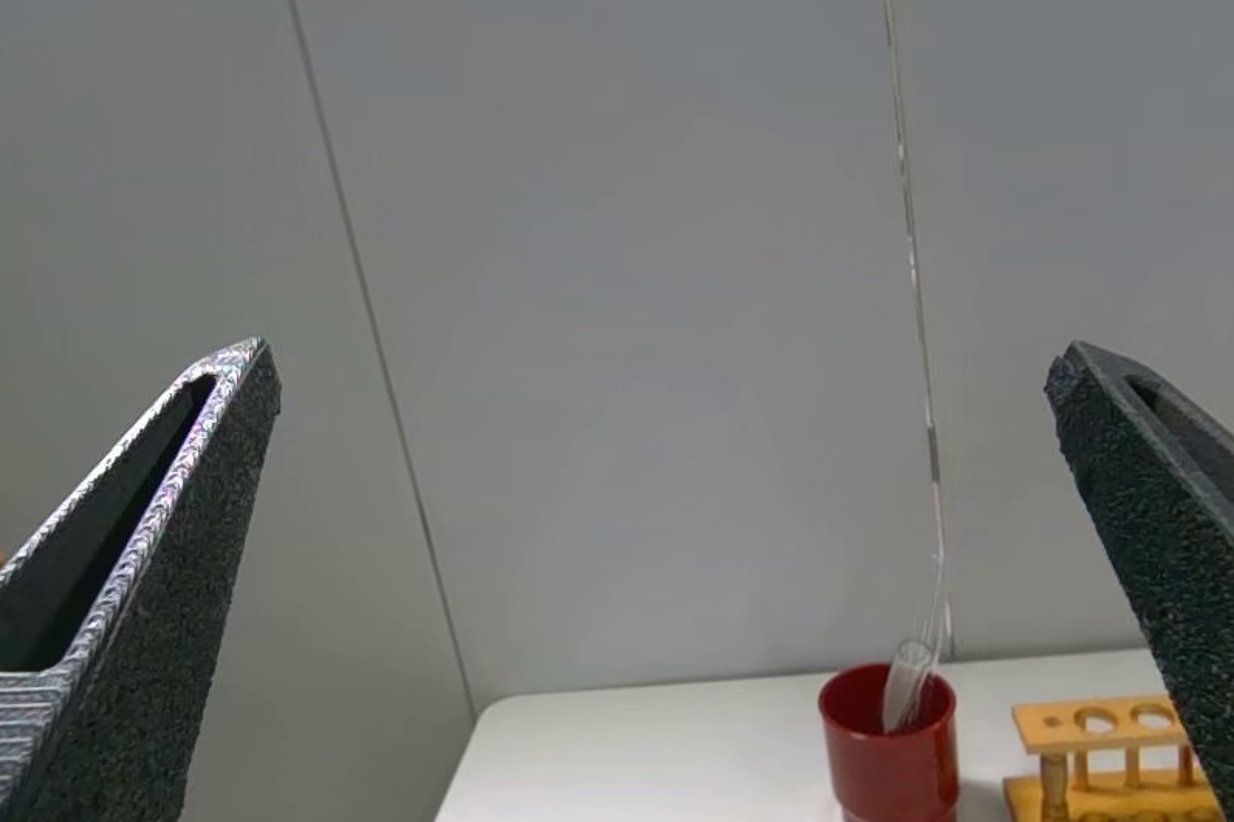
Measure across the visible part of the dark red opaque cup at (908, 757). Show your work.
Physical span ≈ 7.4 cm
Edges: (829, 762), (955, 755)
Apparent span = √((955 − 829)² + (762 − 755)²) = 126 px
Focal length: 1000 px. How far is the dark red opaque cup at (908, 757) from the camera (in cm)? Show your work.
Depth = focal length × physical span / apparent span = 1000 × 7.4 / 126 = 58.7 cm
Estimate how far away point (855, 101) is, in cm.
67.3
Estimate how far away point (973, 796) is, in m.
0.626
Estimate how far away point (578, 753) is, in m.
0.753
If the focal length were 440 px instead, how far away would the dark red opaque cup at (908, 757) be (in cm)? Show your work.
Depth = focal length × physical span / apparent span = 440 × 7.4 / 126 = 25.8 cm
